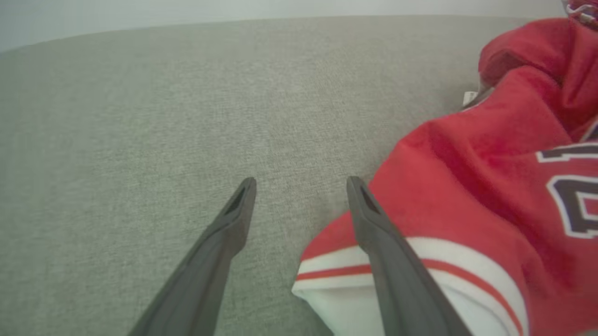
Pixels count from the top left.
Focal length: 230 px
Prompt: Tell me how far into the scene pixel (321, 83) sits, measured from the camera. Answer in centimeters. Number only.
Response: 20.5

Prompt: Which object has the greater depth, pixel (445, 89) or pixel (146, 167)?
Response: pixel (445, 89)

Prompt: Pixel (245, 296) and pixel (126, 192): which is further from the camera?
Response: pixel (126, 192)

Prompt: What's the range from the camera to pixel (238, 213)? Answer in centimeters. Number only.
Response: 8.6

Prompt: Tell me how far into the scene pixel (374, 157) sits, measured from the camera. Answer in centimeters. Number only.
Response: 16.2

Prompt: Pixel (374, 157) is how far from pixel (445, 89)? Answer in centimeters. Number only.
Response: 12.0

